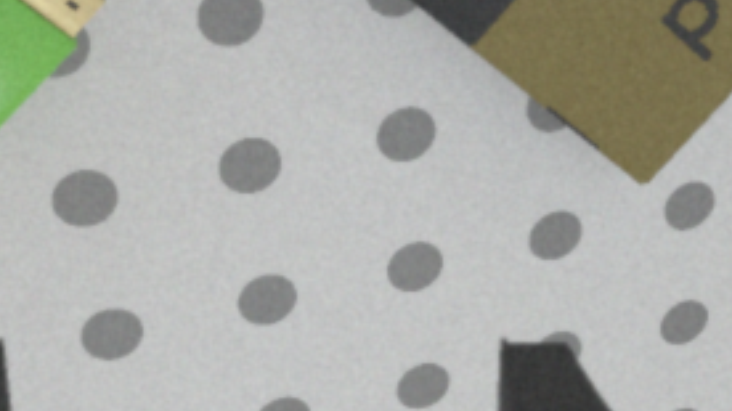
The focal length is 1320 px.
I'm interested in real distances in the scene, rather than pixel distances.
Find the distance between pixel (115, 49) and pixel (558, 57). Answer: approx. 8.1 cm
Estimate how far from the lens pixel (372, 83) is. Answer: approx. 25.2 cm
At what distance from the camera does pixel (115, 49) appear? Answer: approx. 23.5 cm
